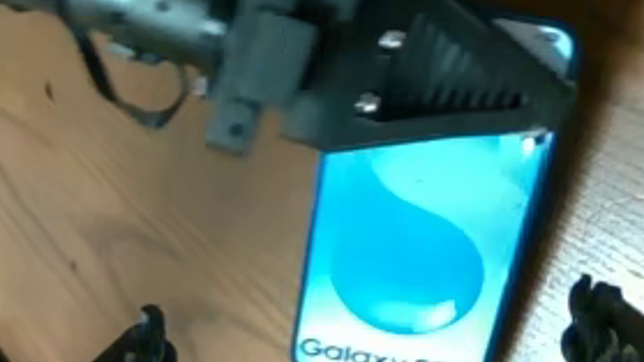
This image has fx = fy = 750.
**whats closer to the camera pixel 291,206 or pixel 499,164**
pixel 499,164

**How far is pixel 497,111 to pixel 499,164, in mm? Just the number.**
29

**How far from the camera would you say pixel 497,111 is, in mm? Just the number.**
231

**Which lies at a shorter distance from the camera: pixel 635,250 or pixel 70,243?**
pixel 635,250

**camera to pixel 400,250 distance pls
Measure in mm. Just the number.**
274

